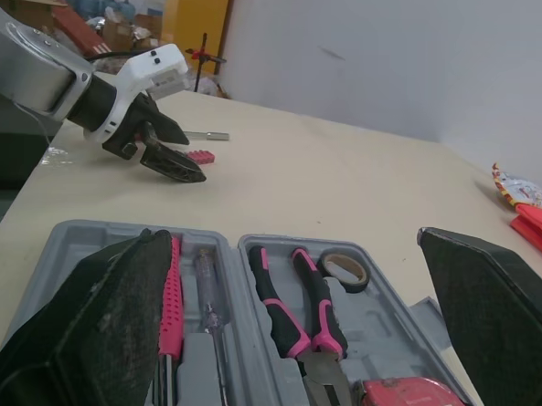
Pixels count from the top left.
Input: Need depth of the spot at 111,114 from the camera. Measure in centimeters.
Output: 32.5 cm
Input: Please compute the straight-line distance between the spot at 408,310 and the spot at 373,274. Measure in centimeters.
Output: 4.5 cm
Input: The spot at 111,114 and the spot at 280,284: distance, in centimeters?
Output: 21.5 cm
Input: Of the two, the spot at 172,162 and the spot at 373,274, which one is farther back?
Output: the spot at 172,162
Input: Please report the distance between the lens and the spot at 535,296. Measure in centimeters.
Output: 6.1 cm
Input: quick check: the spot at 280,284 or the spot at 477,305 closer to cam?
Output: the spot at 477,305
